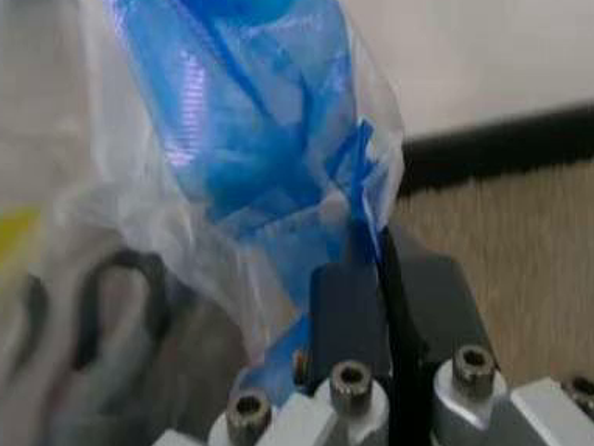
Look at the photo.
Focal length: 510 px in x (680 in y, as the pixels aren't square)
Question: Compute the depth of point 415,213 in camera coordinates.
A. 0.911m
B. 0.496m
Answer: B. 0.496m

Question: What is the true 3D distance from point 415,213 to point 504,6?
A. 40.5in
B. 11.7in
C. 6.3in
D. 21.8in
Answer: C. 6.3in

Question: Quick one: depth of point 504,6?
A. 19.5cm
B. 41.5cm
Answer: B. 41.5cm

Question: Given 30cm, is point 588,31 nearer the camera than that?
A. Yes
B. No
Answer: B. No

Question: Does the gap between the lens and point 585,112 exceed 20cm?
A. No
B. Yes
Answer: B. Yes

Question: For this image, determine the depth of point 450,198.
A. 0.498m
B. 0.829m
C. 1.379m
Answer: A. 0.498m

